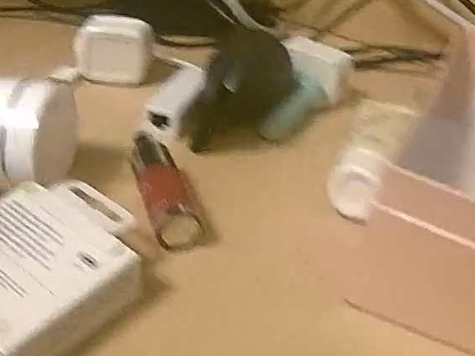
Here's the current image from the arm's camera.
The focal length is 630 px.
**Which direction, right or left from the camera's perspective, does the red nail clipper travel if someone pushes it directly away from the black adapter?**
Left.

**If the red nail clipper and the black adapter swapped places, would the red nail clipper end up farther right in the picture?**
Yes.

